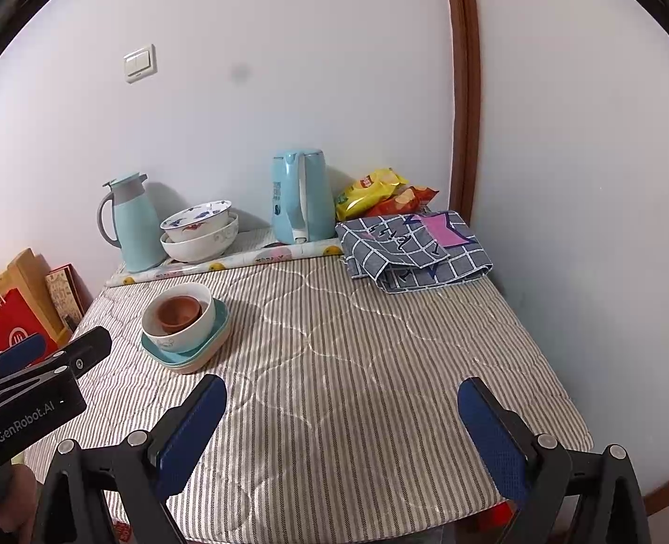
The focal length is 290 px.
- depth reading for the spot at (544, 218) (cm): 46
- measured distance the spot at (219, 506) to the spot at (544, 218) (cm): 69
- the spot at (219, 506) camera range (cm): 22
